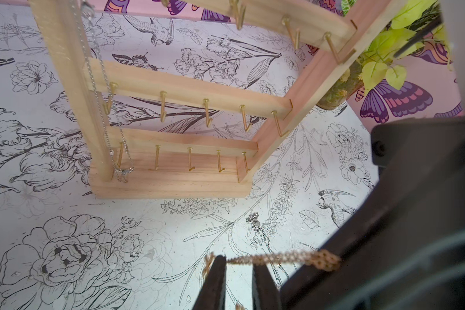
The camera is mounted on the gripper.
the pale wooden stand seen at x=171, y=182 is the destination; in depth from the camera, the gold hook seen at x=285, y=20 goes farther
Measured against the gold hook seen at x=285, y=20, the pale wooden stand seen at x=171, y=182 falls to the left in the image.
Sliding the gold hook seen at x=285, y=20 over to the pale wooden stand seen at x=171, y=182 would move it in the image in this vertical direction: down.
